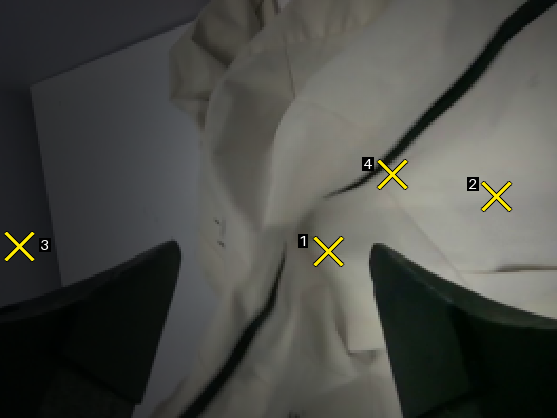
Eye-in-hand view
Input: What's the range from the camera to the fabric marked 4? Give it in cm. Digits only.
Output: 26.8
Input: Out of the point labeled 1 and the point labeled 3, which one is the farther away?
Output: point labeled 3
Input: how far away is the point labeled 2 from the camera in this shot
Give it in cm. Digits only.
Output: 26.2
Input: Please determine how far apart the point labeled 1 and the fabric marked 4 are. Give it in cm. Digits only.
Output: 8.0
